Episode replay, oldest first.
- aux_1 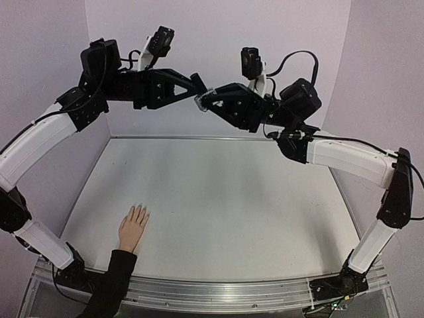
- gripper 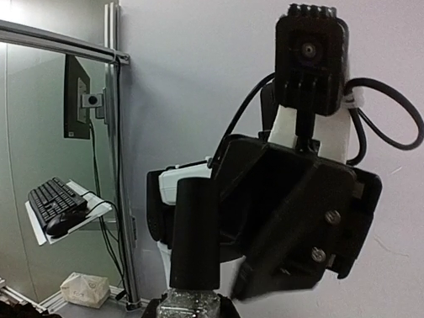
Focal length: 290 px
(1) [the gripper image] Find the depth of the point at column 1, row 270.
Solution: about 1704 mm
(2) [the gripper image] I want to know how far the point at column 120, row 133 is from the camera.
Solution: about 724 mm
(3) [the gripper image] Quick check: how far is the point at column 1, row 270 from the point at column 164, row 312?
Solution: about 2417 mm
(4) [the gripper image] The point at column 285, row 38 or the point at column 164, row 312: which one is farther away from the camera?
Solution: the point at column 285, row 38
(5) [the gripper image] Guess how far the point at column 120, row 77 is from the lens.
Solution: about 722 mm
